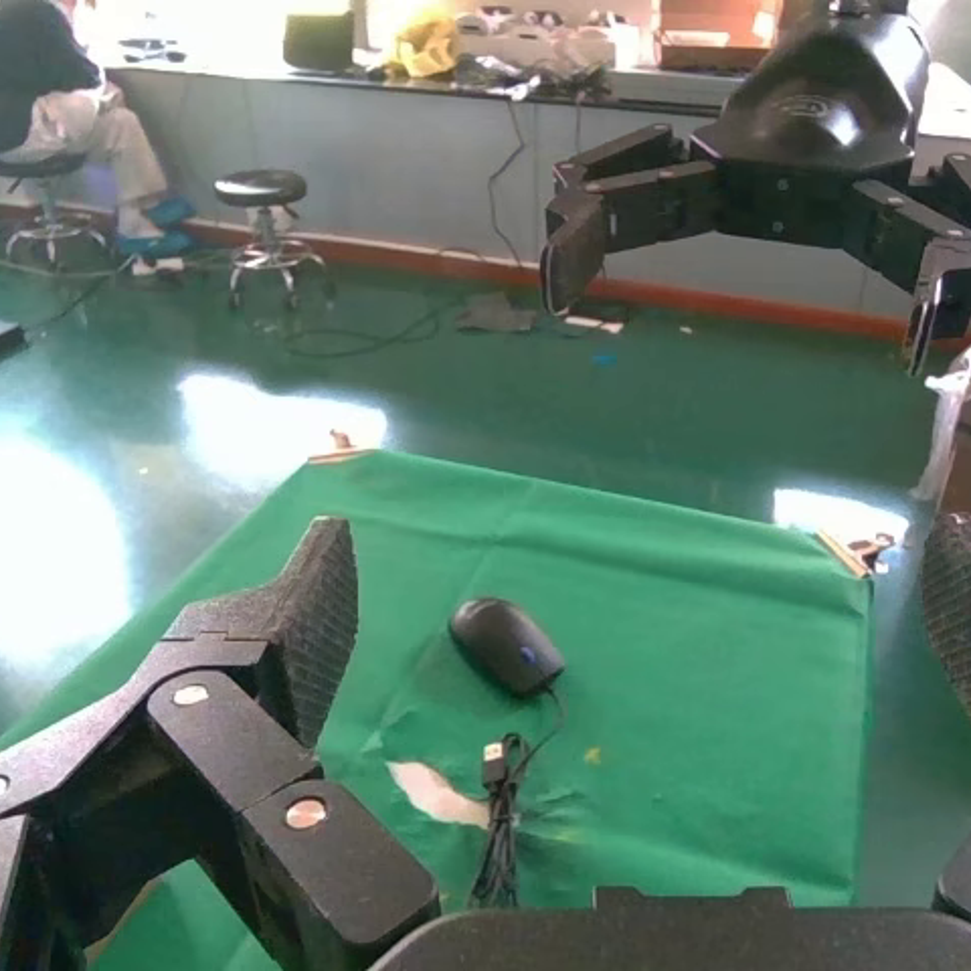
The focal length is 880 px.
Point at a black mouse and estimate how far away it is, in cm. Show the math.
Position in the image: (506, 644)
Endpoints: (462, 603), (548, 689)
Span in pixels = √((548 − 462)² + (689 − 603)²) = 122 px
True span ≈ 9.6 cm
Depth = focal length × true span ÷ span in pixels = 880 × 9.6 ÷ 122 = 69.2 cm
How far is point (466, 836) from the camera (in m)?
0.559
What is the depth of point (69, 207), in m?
3.215
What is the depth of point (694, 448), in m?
2.203
